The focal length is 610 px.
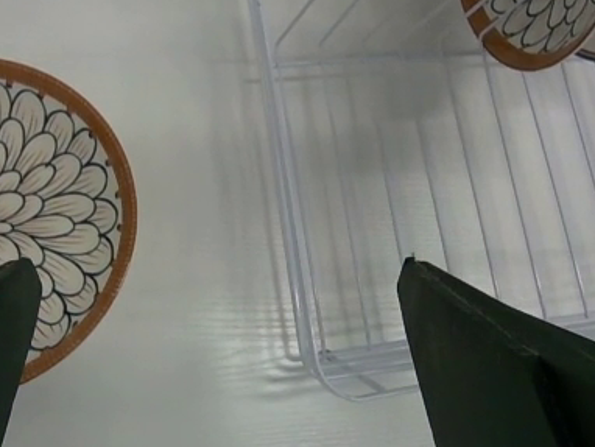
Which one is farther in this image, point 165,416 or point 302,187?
point 302,187

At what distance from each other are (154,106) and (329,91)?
4.90 inches

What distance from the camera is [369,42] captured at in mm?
454

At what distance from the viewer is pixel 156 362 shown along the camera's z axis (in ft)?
1.208

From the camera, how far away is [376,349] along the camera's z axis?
15.71 inches

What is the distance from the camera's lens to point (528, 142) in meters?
0.462

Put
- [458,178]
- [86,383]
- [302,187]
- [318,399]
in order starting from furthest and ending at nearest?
[458,178] > [302,187] > [318,399] > [86,383]

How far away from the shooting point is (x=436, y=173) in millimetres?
440

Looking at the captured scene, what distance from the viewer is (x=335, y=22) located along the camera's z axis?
1.483 feet

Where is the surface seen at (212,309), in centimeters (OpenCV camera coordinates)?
(-5.4, 5.4, 38.3)

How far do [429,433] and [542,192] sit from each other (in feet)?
0.623

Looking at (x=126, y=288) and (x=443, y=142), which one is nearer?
(x=126, y=288)

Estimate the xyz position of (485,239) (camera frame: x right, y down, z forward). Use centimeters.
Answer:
(12.9, 1.0, 43.5)

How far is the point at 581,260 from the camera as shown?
448mm

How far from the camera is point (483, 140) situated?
45.4cm

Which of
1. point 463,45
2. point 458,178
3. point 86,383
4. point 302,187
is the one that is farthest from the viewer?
point 463,45

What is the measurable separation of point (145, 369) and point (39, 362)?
0.064 metres

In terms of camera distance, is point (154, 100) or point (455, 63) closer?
point (154, 100)

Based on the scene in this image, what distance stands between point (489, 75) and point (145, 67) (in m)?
0.256

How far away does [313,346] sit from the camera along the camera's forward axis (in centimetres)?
39.1

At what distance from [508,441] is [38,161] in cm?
35.1

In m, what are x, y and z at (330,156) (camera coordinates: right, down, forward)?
(0.022, -0.047, 0.425)

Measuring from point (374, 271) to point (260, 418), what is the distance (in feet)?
0.391
